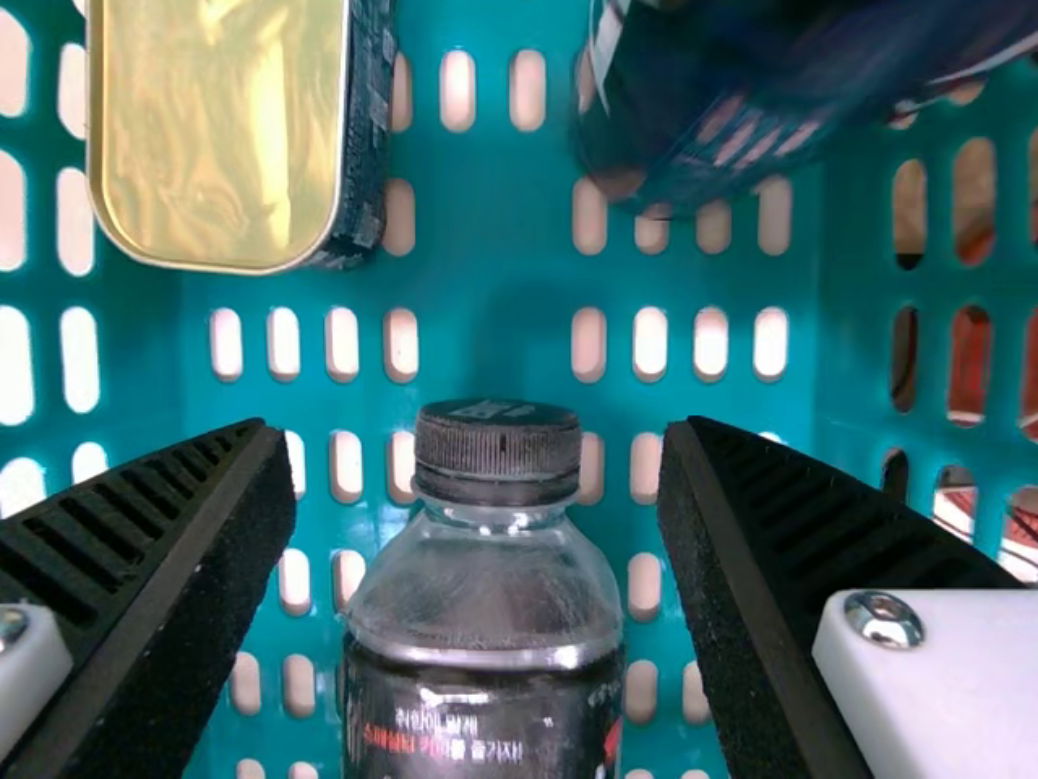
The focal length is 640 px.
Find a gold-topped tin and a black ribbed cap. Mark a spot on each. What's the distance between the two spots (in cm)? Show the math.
Gold-topped tin: pixel (218, 96), depth ≈ 13.6 cm
Black ribbed cap: pixel (484, 453), depth ≈ 13.6 cm
Gap in the image plane ≈ 9.6 cm
Depth gap = 13.6 - 13.6 = 0.0 cm
Straight-line distance = sqrt(gap in the image plane^2 + depth gap^2) = sqrt(9.6^2 + 0.0^2) = 9.6 cm
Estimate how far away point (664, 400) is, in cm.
19.1
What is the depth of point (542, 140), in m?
0.183
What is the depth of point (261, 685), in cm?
20.5
